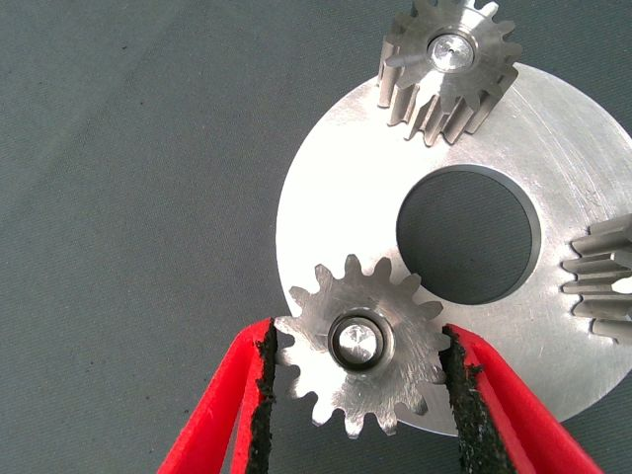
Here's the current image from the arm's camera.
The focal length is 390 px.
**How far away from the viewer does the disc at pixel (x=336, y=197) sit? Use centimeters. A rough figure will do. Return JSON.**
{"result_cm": 13}

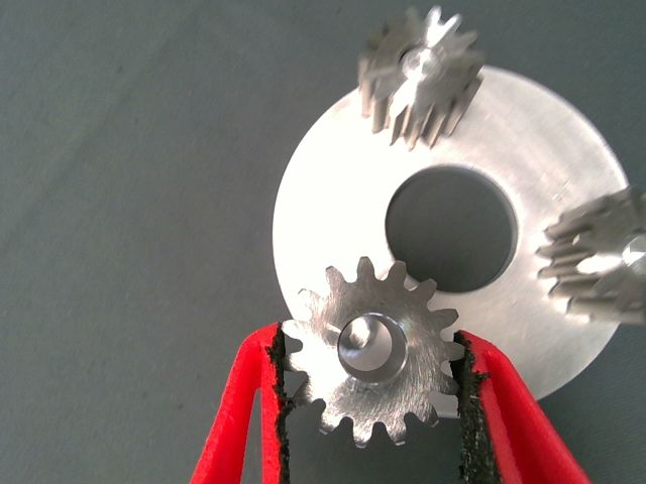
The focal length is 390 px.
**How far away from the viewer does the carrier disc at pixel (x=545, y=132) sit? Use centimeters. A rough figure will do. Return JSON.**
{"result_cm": 15}

